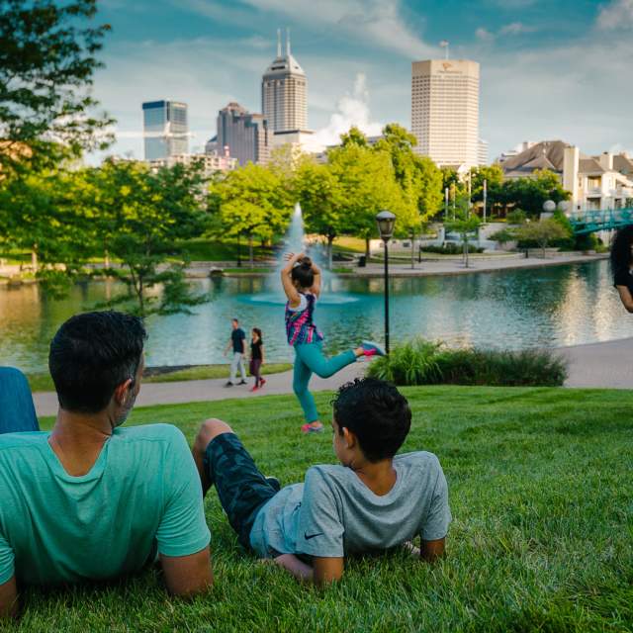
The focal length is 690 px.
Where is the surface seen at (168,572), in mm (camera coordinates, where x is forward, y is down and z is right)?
(2330, 865, -500)

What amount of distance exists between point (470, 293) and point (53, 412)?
93.9 ft

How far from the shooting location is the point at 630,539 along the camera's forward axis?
2.87 metres

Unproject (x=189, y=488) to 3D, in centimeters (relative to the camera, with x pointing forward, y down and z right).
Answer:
(224, 56, -41)

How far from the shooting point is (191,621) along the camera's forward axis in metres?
2.24

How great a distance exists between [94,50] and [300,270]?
9.82 meters

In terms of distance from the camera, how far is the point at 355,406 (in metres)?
2.52

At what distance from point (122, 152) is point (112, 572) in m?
20.3

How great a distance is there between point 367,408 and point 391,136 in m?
78.1

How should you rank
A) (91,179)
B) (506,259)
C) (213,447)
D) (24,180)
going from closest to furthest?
1. (213,447)
2. (24,180)
3. (91,179)
4. (506,259)

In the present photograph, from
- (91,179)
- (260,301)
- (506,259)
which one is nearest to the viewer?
(91,179)

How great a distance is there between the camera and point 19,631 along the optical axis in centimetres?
219

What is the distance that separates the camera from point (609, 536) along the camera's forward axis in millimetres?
2945

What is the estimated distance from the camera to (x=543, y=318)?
2786 centimetres

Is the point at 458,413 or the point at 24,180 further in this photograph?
the point at 24,180

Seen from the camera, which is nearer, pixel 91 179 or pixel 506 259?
pixel 91 179

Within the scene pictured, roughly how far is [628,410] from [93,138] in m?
12.5

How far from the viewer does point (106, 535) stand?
2271 mm

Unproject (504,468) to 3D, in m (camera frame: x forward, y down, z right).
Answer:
(5.07, 1.12, 1.39)

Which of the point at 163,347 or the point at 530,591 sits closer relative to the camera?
the point at 530,591

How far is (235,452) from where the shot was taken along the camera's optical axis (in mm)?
3182

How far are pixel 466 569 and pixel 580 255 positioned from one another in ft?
231

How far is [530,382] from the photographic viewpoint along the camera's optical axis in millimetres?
13492
